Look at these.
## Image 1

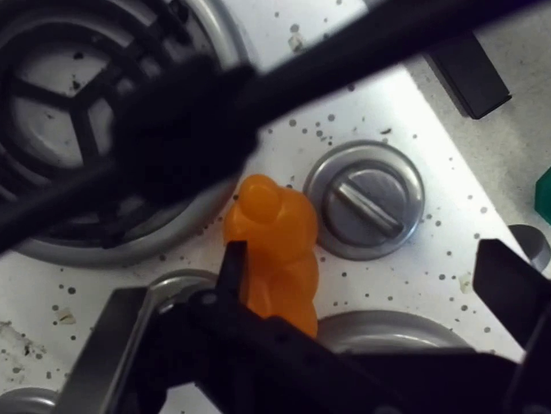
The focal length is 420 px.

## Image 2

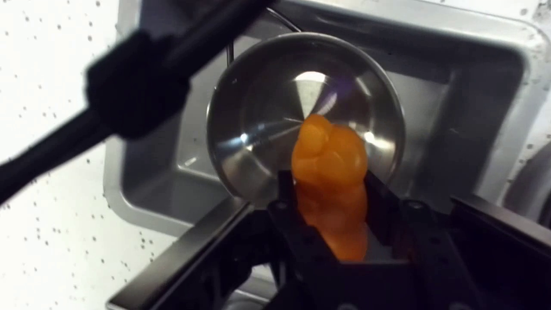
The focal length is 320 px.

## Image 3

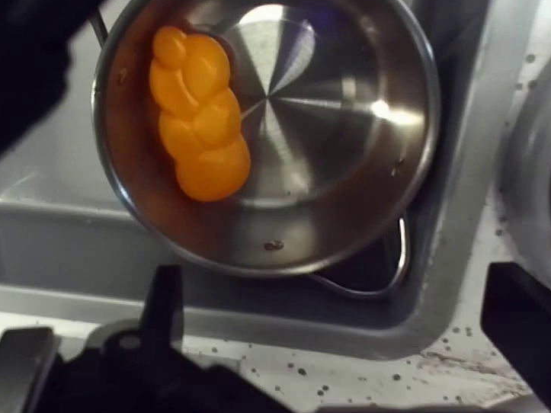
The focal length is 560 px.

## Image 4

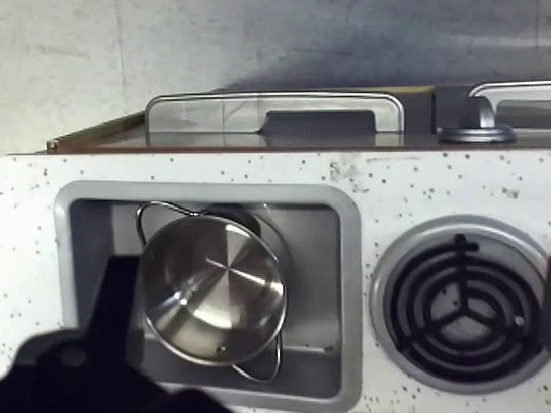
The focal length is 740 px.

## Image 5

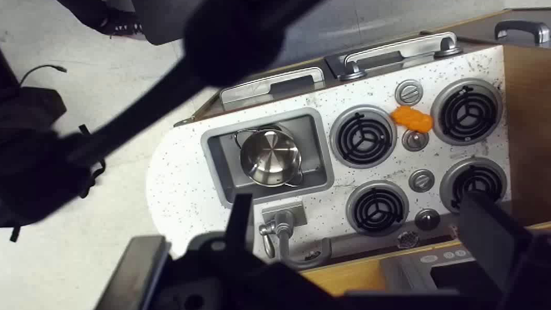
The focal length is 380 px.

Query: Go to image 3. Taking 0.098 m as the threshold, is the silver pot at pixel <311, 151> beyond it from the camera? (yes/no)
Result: Yes
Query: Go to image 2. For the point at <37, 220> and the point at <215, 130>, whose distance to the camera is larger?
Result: The point at <37, 220>
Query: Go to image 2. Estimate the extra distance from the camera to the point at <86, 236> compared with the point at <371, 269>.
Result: 0.164 m
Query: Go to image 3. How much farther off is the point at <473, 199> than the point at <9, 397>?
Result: 0.115 m
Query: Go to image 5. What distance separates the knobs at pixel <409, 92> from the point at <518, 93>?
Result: 0.193 m
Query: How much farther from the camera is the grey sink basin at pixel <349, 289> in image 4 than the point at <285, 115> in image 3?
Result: 0.375 m
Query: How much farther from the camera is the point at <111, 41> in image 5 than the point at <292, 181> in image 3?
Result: 1.092 m
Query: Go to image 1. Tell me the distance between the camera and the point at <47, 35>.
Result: 0.163 m
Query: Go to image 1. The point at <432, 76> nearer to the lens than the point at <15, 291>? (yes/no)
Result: No
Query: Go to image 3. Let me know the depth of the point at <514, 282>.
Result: 0.149 m
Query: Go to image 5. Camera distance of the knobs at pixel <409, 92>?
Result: 0.728 m
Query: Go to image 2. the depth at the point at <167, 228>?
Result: 0.219 m
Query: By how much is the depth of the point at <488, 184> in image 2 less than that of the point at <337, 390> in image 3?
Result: 0.060 m
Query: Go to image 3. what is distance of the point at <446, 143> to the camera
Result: 0.204 m
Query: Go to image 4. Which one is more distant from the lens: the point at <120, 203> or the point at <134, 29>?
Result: The point at <134, 29>
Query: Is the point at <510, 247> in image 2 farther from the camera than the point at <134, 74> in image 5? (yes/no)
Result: No
